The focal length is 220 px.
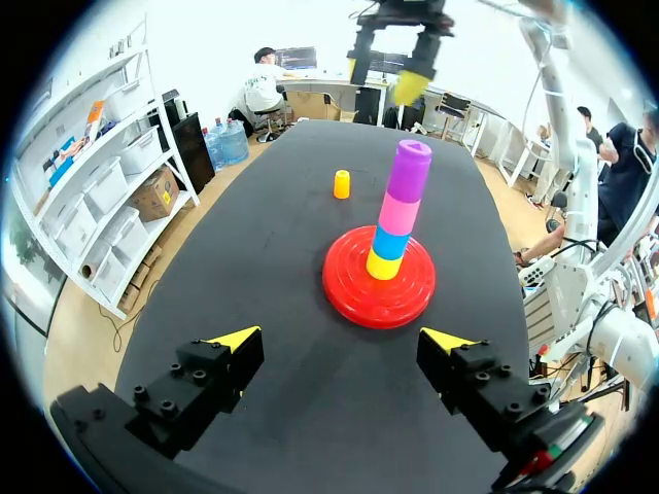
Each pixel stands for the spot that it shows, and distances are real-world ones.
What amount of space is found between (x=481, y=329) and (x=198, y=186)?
2.001 m

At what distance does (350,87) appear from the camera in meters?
2.126

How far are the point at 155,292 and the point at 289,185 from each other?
0.360 metres

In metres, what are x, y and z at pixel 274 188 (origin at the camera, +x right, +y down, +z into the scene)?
(-0.145, -0.140, 0.455)

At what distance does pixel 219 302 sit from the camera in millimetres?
286

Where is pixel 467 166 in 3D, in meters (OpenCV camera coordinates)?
(0.433, -0.289, 0.599)

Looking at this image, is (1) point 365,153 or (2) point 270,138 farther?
(2) point 270,138

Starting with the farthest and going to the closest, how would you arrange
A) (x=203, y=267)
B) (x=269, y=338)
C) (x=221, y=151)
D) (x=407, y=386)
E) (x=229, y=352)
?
(x=221, y=151) > (x=203, y=267) > (x=269, y=338) > (x=407, y=386) > (x=229, y=352)

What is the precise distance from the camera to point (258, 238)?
366 millimetres

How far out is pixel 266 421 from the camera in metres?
0.191

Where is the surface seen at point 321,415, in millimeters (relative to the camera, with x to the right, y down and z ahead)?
(-21, 193, 203)

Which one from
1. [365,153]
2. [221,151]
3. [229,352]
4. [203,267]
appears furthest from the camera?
[221,151]

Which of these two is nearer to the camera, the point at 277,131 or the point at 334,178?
the point at 334,178

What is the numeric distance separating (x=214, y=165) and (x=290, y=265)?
194.3cm

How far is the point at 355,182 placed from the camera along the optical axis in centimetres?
47.9

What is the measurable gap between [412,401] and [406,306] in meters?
0.130

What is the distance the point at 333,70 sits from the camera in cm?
191.6

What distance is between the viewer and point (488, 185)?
5.729ft

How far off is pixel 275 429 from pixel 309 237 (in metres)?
0.302

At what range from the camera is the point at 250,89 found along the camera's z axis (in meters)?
1.512

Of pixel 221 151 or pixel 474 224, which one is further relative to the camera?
pixel 221 151

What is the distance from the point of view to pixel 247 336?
8.9 cm

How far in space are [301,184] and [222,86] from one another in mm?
2249
